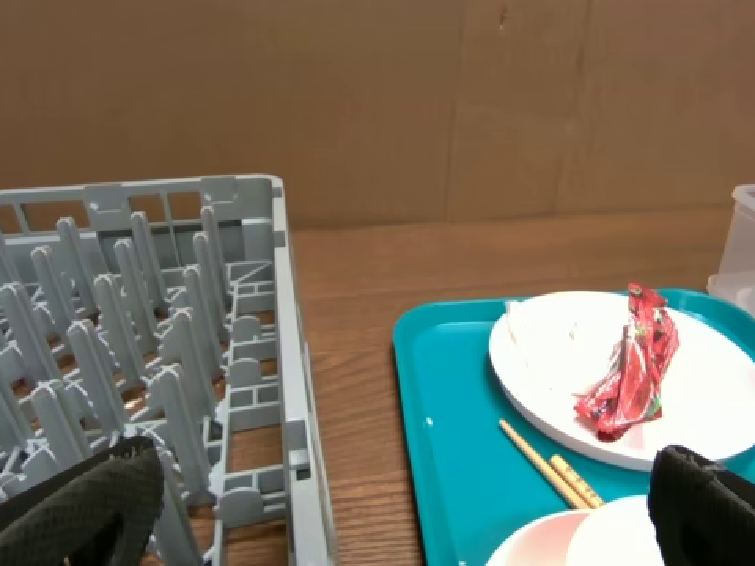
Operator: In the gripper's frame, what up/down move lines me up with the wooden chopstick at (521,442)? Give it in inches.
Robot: Down by 6.0 inches
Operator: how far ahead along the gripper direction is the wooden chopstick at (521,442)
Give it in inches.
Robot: 6.7 inches
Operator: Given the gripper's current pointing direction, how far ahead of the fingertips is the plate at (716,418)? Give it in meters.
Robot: 0.190 meters
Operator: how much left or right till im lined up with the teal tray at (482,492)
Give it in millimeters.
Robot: Right by 42 millimeters
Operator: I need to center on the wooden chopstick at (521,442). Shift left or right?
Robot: Right
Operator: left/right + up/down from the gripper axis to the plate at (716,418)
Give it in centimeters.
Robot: Right by 20.2 centimeters, then down by 15.4 centimeters
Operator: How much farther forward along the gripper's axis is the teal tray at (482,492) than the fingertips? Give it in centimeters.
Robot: 13.6 centimeters
